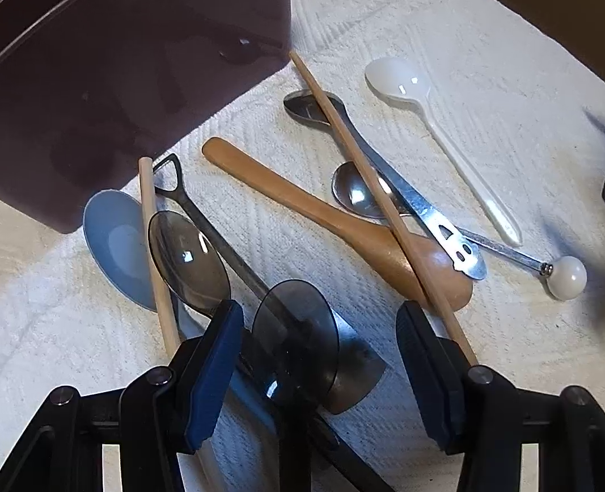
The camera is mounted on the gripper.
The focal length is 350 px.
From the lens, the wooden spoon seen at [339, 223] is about 15.2 cm away.
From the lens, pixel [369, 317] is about 14.4 cm away.
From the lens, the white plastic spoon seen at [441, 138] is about 16.7 cm away.
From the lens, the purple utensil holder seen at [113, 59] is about 10.6 cm away.
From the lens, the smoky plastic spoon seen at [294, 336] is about 13.6 cm away.
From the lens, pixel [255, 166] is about 16.1 cm away.
